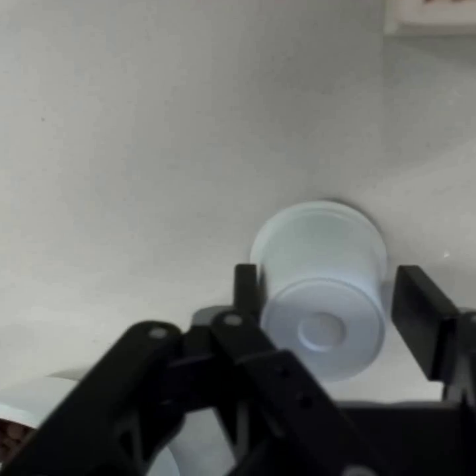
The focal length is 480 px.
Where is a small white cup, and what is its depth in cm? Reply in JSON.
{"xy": [322, 331], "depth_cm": 14.0}
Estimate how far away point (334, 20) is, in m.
0.152
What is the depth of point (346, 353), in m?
0.141
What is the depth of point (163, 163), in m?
0.183
